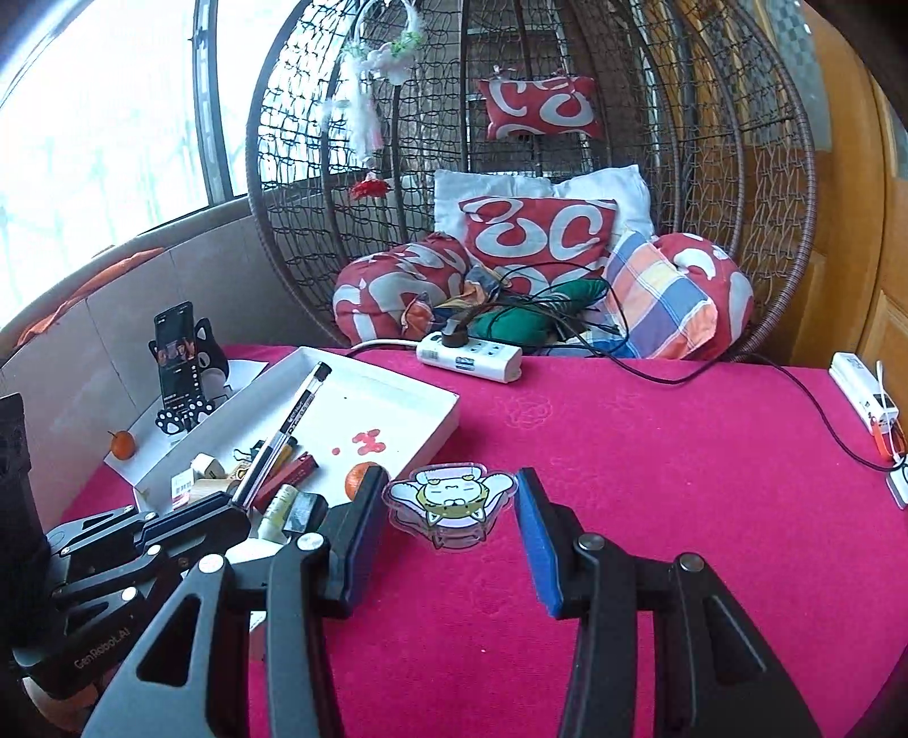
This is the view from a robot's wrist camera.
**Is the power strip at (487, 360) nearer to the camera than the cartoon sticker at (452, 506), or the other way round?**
the cartoon sticker

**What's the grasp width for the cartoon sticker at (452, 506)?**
roughly 3.9 centimetres

